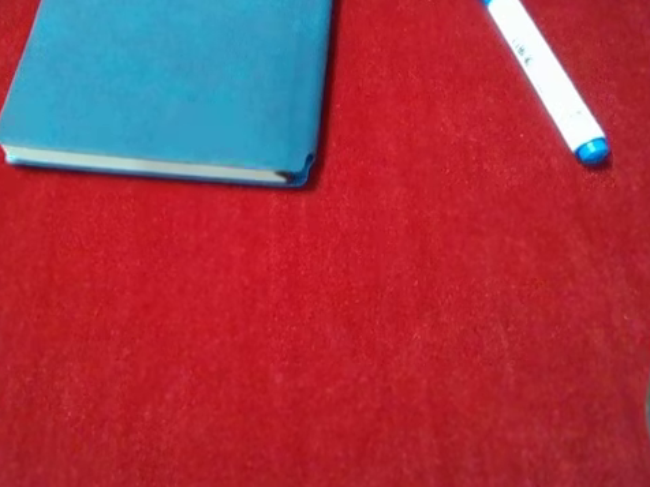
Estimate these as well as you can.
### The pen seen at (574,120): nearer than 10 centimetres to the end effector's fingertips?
No

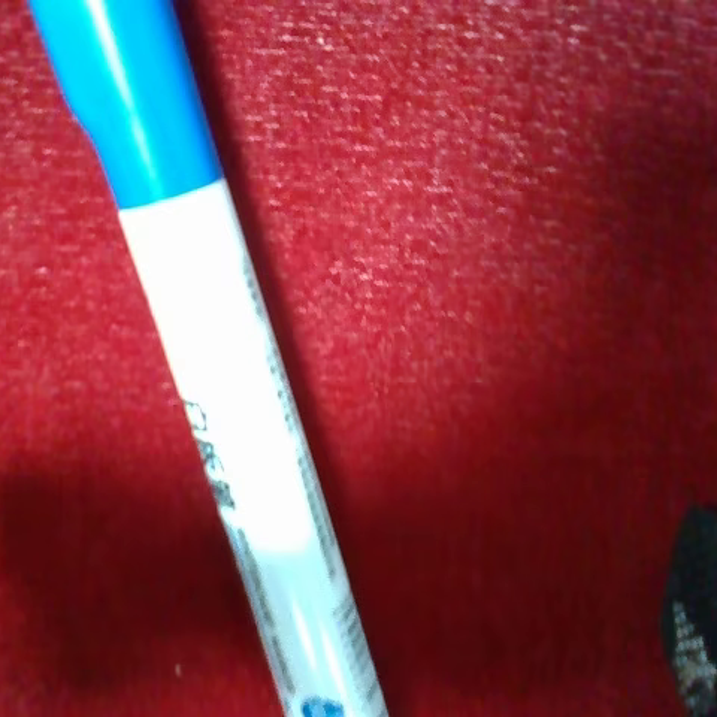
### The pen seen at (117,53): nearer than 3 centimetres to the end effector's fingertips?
No

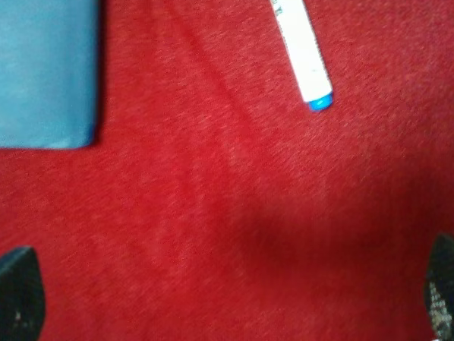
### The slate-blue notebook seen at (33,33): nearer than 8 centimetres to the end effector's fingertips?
No

